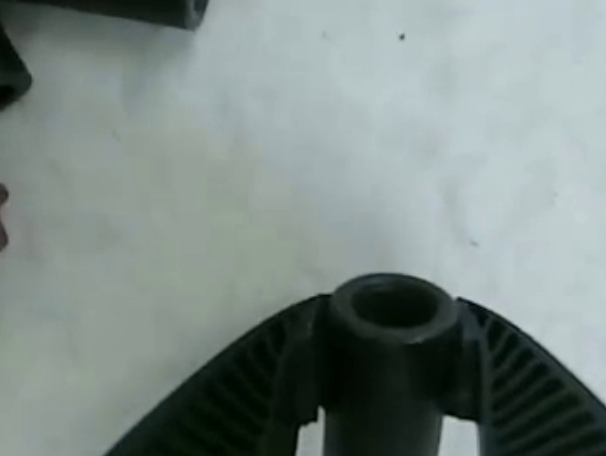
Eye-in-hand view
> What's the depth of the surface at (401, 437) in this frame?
Around 11.9 cm.
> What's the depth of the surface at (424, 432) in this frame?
Around 12.1 cm.
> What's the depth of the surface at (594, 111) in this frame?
Around 14.2 cm.
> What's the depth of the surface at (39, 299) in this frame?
Around 15.0 cm.
